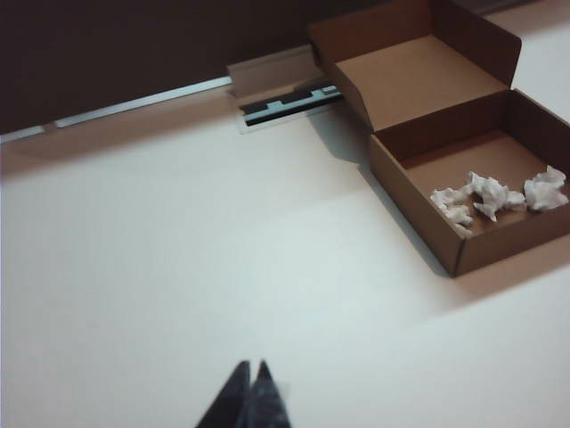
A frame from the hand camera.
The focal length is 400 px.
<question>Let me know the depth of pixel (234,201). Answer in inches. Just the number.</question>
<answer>20.9</answer>
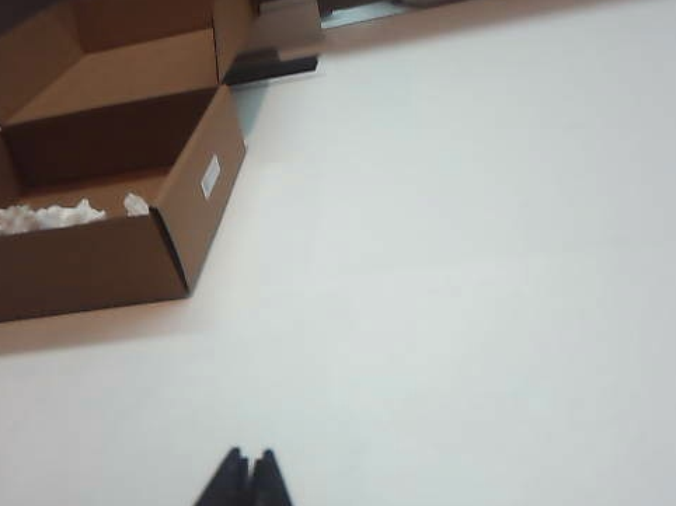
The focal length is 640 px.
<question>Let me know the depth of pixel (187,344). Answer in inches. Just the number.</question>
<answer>13.3</answer>
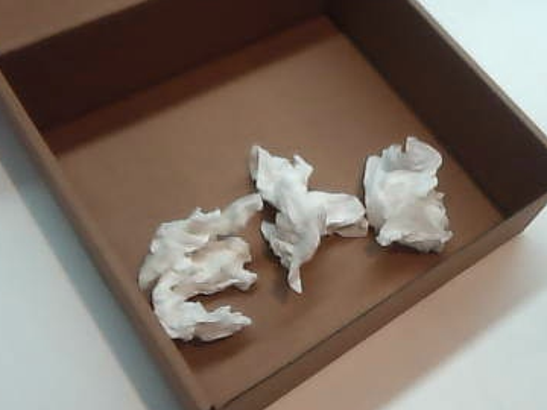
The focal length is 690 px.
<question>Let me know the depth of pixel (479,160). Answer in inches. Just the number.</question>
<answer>14.4</answer>
